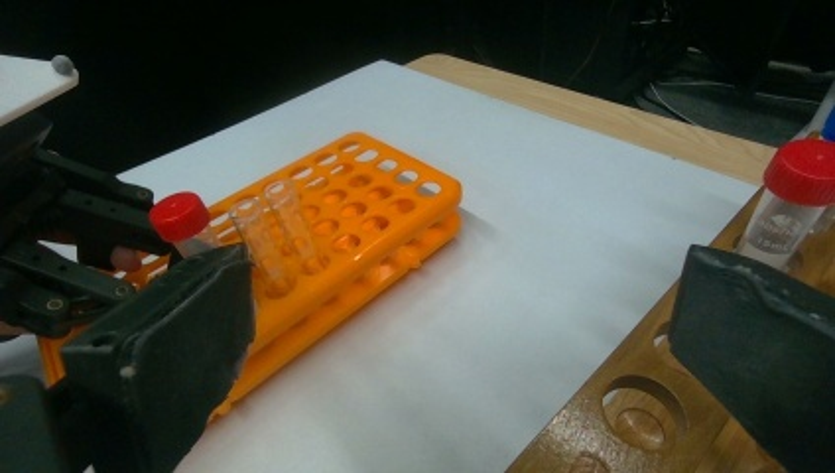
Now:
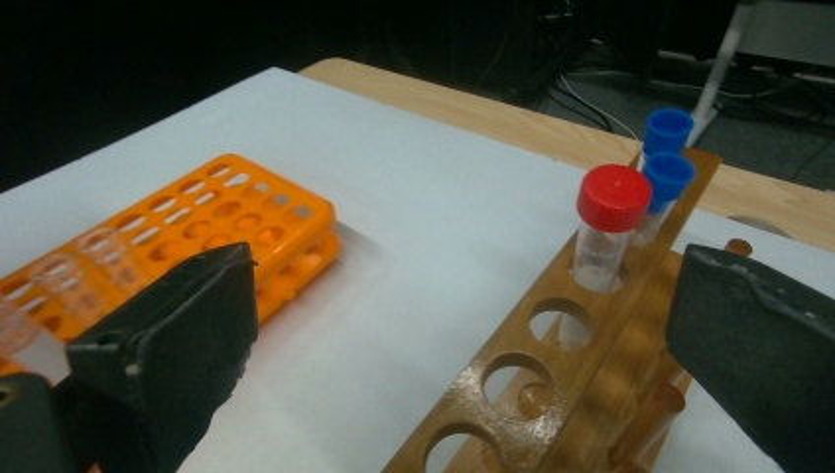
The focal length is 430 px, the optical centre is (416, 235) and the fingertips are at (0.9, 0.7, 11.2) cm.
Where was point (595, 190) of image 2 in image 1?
[794, 161]
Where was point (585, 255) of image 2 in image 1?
[762, 230]
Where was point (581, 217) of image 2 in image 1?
[770, 190]
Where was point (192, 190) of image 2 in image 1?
[325, 162]
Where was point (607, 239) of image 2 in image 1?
[795, 214]
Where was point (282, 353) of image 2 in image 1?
[405, 318]
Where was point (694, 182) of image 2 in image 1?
out of view
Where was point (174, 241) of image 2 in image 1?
[314, 205]
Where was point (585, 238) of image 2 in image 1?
[765, 213]
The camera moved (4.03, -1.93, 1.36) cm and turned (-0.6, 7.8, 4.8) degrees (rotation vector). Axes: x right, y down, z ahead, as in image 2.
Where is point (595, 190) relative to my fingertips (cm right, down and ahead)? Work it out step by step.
Match in image 1: (794, 161)
Lens distortion: small
Corrected for the turn = (794, 161) rotated by (0.6, -7.8, -4.8) degrees = (695, 138)
Disparity in x = 695 − 595 = 100 px
Pixels from centre = 695 − 416 = 279 px
Depth = (focal length × move right − pixels from centre × move ahead) ÷ disparity = (430 × 4.03 − 279 × 1.36) ÷ 100 = (1732.9 − 379.44) ÷ 100 = 1353.46 ÷ 100 = 13.5 cm
Right of the camera = (x − centre x) × depth ÷ focal length = (595 − 416) × 13.5 ÷ 430 = 5.6 cm
Down from the camera = (y − centre y) × depth ÷ focal length = (190 − 235) × 13.5 ÷ 430 = -1.4 cm
From the fingertips = (right, down, depth) − fingertips = (5.6, -1.4, 13.5) − (0.9, 0.7, 11.2) = (4.7, -2.1, 2.3) cm
Is that point where the fingertips would close? no
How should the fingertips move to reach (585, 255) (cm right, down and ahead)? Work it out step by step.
Match in image 1: (762, 230)
Lens distortion: small
Corrected for the turn = (762, 230) rotated by (0.6, -7.8, -4.8) degrees = (673, 202)
Disparity in x = 673 − 585 = 88 px
Pixels from centre = 673 − 416 = 257 px
Depth = (focal length × move right − pixels from centre × move ahead) ÷ disparity = (430 × 4.03 − 257 × 1.36) ÷ 88 = (1732.9 − 349.52) ÷ 88 = 1383.38 ÷ 88 = 15.7 cm
Right of the camera = (x − centre x) × depth ÷ focal length = (585 − 416) × 15.7 ÷ 430 = 6.2 cm
Down from the camera = (y − centre y) × depth ÷ focal length = (255 − 235) × 15.7 ÷ 430 = 0.7 cm
From the fingertips = (right, down, depth) − fingertips = (6.2, 0.7, 15.7) − (0.9, 0.7, 11.2) = (5.3, 0.0, 4.5) cm
Is that point where the fingertips would close? no
